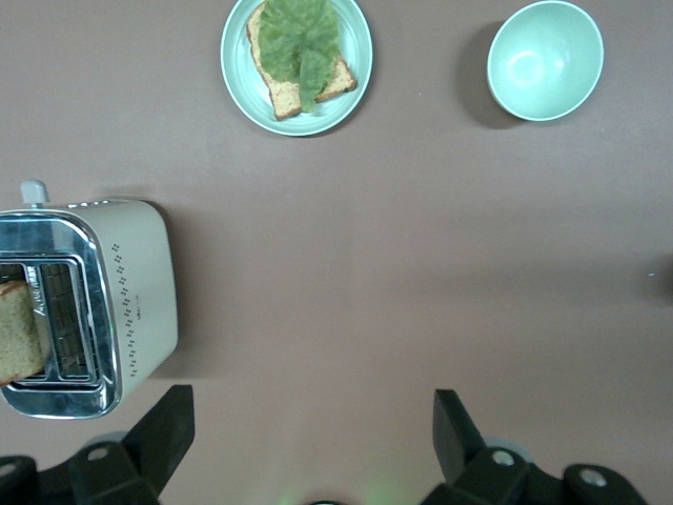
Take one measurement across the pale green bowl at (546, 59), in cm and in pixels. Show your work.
Real span ≈ 13.7 cm
Opposite edges: (494, 35), (595, 86)
Apparent span = √((595 - 494)² + (86 - 35)²) = 113 px
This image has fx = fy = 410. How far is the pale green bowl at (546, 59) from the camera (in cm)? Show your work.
Distance from the camera = focal length · real span / apparent span = 410 · 13.7 / 113 = 49.7 cm
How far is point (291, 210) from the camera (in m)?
0.594
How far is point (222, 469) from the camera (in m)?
0.694
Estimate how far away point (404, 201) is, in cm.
58.2
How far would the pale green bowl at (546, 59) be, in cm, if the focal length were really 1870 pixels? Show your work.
Distance from the camera = focal length · real span / apparent span = 1870 · 13.7 / 113 = 226.7 cm
